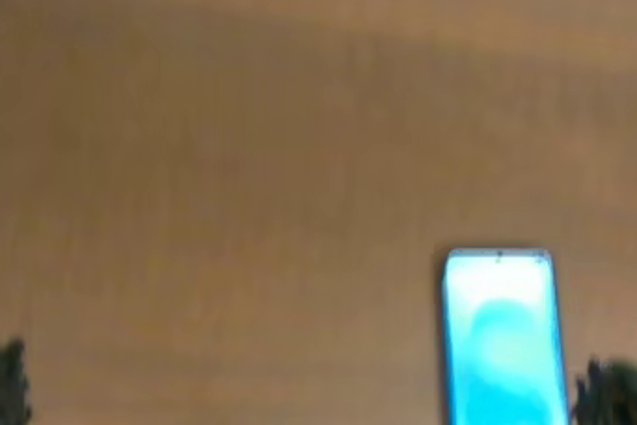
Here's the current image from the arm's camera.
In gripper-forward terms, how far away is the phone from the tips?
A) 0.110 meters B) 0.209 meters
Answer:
B)
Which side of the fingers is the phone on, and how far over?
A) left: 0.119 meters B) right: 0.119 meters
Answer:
B)
